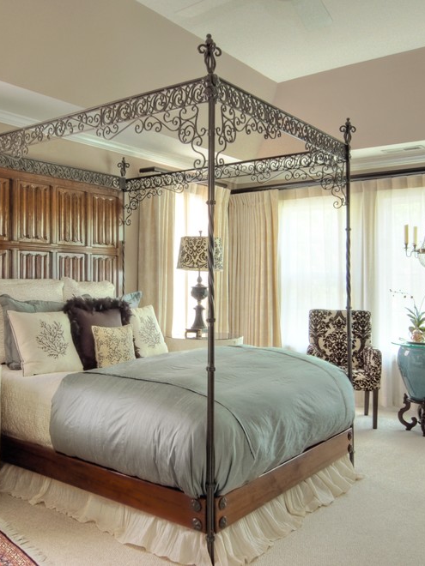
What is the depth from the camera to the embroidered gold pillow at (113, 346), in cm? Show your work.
Edge pixels: (94, 346), (134, 346)
Physical size across the view ≈ 27.3 cm
Size in the image = 134 − 94 = 40 px
Focal length ≈ 540 px
Distance from the camera = focal length × physical size ÷ size in the image = 540 × 27.3 ÷ 40 = 368.6 cm
